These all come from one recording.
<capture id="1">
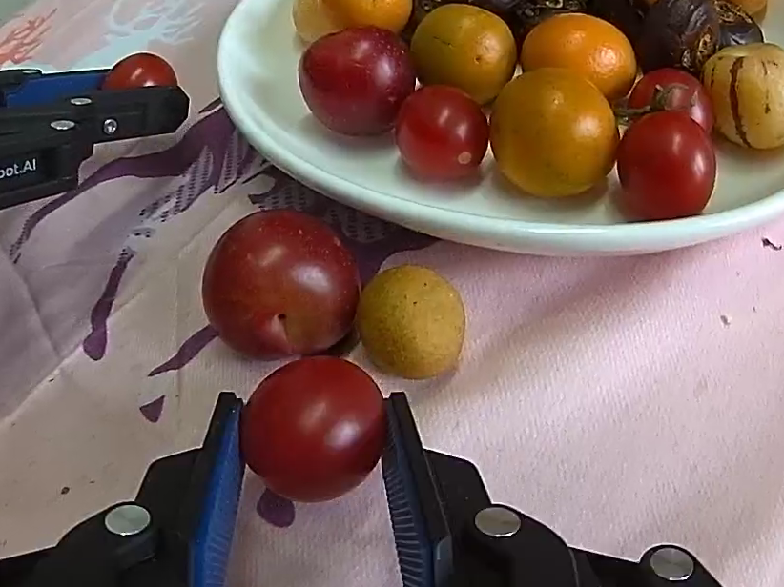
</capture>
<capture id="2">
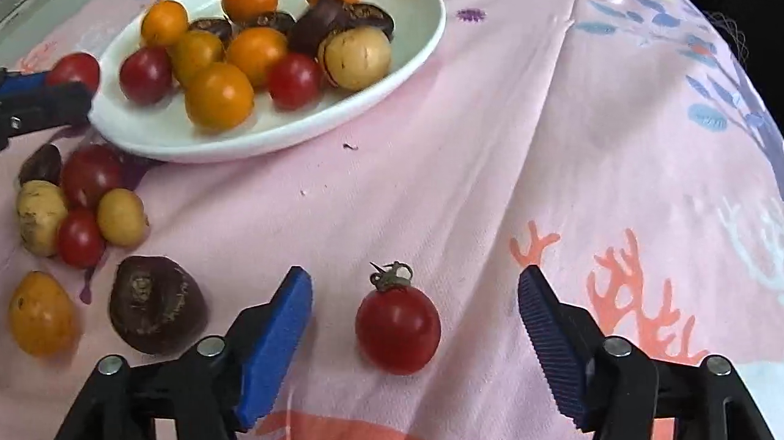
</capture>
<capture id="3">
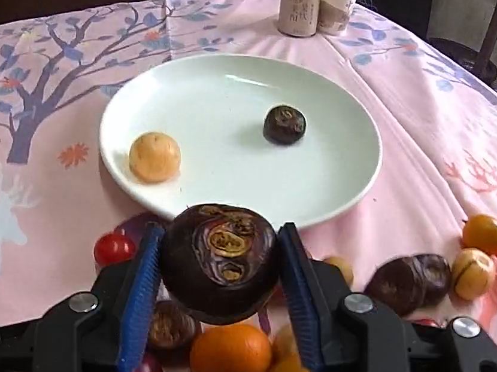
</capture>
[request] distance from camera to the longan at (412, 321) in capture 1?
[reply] 5.3 in
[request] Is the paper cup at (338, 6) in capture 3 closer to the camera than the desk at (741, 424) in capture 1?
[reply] no
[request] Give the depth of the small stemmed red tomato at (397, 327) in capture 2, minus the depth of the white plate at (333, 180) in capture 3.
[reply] -8.0 in
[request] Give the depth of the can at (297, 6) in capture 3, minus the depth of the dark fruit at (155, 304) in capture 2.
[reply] 17.1 in
